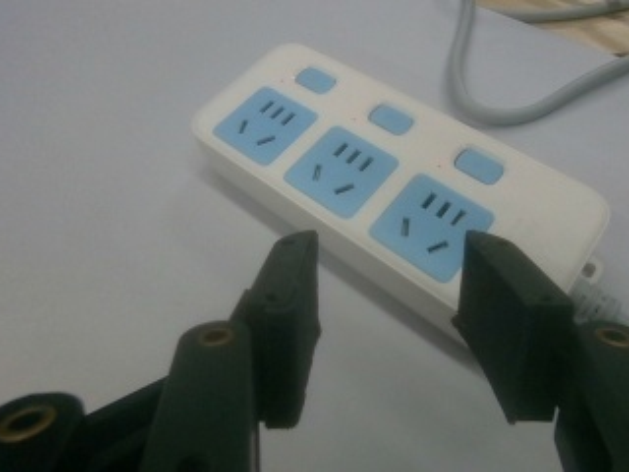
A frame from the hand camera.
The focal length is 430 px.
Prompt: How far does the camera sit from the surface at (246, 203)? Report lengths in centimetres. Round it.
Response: 20 cm.

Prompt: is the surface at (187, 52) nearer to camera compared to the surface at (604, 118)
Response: Nope.

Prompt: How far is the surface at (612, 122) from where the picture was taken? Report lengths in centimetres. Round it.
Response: 20 cm.

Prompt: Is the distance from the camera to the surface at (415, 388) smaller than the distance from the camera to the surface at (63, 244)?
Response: Yep.

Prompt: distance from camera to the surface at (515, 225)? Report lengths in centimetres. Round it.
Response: 15 cm.

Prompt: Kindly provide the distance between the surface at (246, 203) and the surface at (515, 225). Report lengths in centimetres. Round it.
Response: 12 cm.

